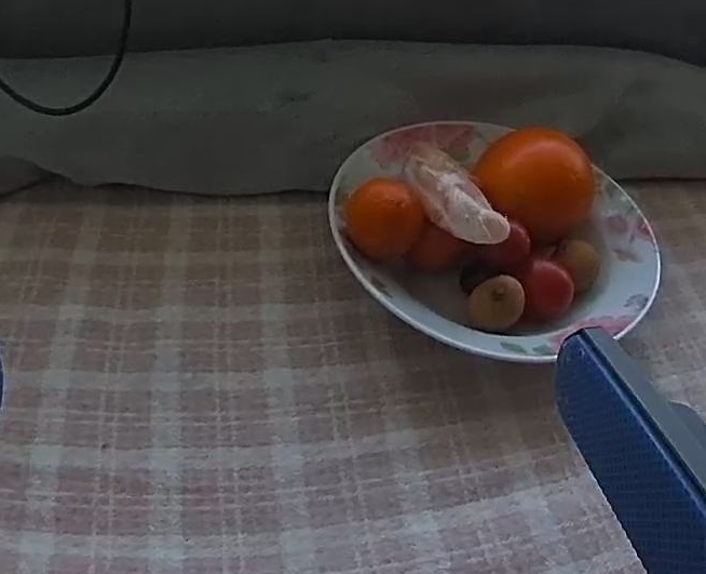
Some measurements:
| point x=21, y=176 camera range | 33.5 cm |
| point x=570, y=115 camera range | 40.0 cm |
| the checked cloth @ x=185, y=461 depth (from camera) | 25.8 cm |
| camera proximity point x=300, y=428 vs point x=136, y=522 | point x=136, y=522 |
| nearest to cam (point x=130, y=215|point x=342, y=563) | point x=342, y=563 |
